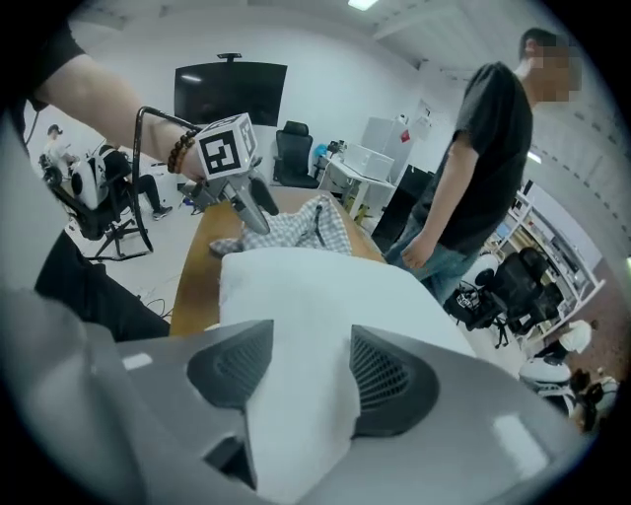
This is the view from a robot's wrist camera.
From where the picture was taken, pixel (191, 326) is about 0.7 ft away.
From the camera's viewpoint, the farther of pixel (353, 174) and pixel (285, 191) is pixel (353, 174).
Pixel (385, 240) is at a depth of 5.5 ft.
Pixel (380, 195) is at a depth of 7.1 ft.
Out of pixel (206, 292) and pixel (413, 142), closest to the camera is pixel (206, 292).
